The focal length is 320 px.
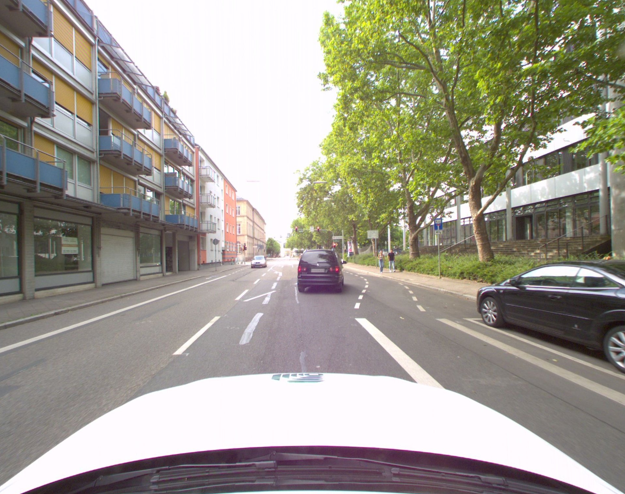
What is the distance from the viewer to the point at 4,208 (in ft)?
31.9

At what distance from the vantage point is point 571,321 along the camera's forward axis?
16.6 ft

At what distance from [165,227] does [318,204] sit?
27274 millimetres

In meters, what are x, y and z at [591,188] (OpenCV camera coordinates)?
(19.28, -4.03, 23.52)

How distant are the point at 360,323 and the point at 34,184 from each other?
10533 millimetres

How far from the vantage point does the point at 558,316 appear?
17.1ft

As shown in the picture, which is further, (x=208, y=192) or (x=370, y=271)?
(x=208, y=192)

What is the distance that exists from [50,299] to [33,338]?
6395mm

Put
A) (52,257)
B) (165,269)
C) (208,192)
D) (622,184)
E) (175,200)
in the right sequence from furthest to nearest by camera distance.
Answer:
(208,192) > (175,200) > (165,269) > (622,184) > (52,257)

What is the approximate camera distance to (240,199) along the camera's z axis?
230 feet

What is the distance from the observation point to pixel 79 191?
13.6 meters

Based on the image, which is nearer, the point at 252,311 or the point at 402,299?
the point at 252,311

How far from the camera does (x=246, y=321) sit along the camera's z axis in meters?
7.22

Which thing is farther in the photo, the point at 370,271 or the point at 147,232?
the point at 370,271

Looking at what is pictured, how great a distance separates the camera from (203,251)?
106 ft

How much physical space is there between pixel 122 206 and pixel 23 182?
595cm

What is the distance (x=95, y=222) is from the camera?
14.5m

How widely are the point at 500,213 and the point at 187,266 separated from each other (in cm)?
3185

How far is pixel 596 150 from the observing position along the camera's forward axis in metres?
8.28

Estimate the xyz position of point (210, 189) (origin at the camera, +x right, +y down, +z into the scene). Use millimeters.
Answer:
(-11883, -6534, 35883)

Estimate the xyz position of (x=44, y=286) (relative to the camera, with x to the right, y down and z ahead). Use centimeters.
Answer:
(-1014, 146, 1133)

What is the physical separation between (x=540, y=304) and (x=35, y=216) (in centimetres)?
1509

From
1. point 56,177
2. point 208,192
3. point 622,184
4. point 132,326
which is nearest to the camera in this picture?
point 132,326
